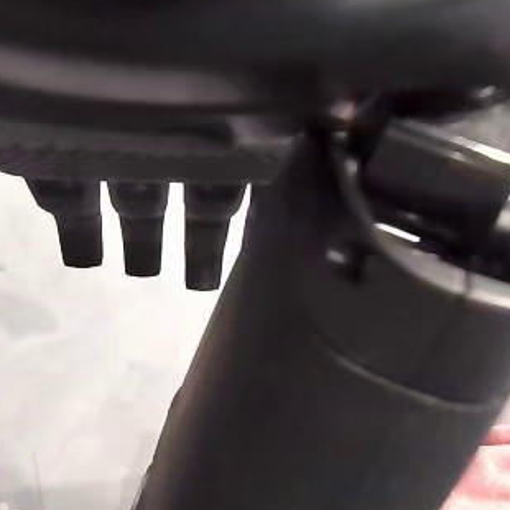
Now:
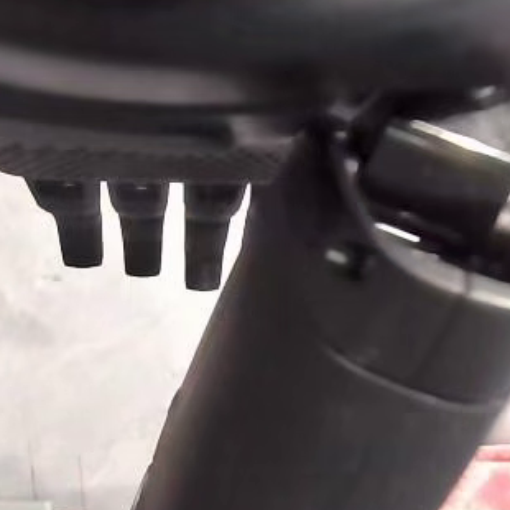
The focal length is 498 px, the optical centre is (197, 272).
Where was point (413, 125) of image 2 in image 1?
on the gripper
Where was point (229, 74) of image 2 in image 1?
on the gripper
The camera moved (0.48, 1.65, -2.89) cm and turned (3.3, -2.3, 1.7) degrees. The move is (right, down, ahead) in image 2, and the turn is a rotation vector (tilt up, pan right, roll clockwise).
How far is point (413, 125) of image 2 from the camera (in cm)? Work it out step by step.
In image 1: it moves with the camera, so can't triangulate
Estimated depth ~ 6.1 cm
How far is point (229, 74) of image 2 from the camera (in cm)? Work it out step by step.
In image 1: it moves with the camera, so can't triangulate
Estimated depth ~ 5.1 cm
